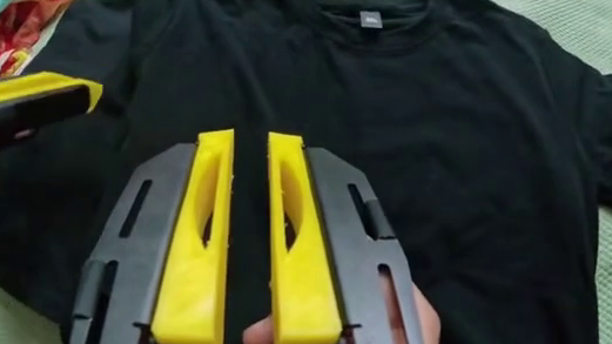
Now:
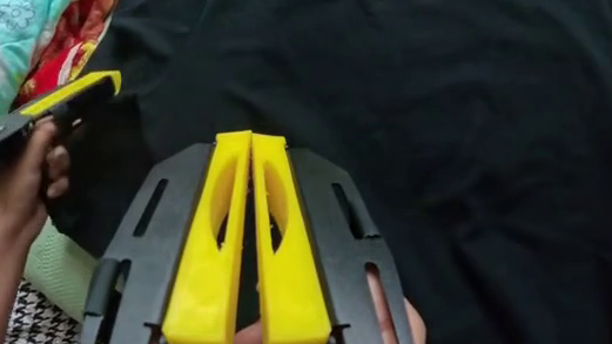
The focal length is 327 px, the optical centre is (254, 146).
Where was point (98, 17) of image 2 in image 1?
[35, 25]
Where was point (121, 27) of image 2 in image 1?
[74, 37]
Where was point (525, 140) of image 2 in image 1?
[474, 196]
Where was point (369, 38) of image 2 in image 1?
[333, 91]
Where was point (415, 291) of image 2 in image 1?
hidden
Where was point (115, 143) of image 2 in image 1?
[49, 169]
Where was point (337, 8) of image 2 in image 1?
[304, 58]
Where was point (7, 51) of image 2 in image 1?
out of view
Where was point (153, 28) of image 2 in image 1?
[105, 47]
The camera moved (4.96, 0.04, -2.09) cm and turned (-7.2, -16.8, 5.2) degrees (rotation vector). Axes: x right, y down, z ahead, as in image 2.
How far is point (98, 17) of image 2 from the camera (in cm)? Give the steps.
Match in image 1: (35, 25)
Lens distortion: too large to triangulate
Estimated depth ≈ 58.2 cm
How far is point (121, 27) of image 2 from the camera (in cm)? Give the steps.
Match in image 1: (74, 37)
Lens distortion: too large to triangulate
Estimated depth ≈ 40.6 cm
